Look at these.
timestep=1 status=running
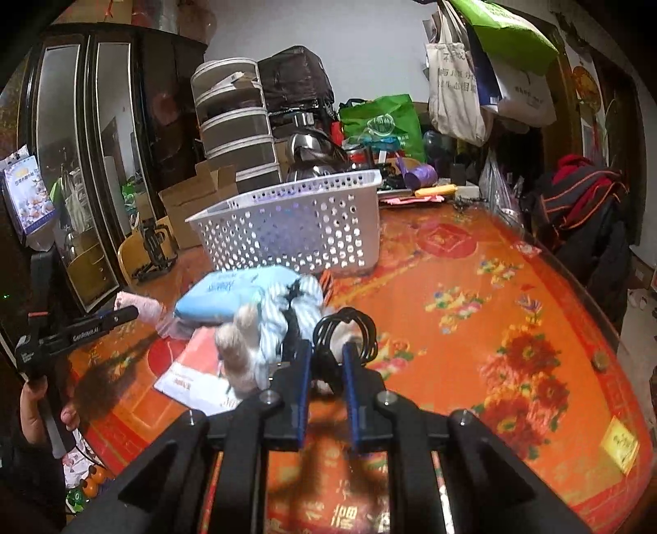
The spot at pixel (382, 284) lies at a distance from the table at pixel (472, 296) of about twelve centimetres.
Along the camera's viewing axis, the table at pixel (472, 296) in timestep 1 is twenty-six centimetres out.
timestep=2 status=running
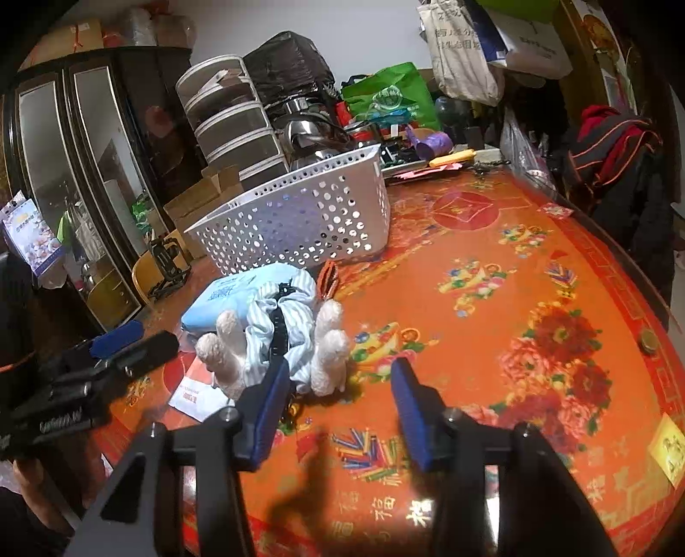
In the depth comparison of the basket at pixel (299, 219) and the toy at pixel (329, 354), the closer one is the toy.
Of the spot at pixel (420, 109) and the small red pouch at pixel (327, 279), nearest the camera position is the small red pouch at pixel (327, 279).
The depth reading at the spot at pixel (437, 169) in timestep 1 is one hundred four centimetres.
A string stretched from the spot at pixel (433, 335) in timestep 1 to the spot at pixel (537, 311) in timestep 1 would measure thirteen centimetres.
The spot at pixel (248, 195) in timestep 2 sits forty-nine centimetres from the camera.
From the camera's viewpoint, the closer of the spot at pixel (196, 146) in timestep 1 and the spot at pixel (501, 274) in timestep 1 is the spot at pixel (501, 274) in timestep 1.
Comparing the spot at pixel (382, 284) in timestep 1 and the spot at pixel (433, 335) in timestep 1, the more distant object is the spot at pixel (382, 284) in timestep 1.
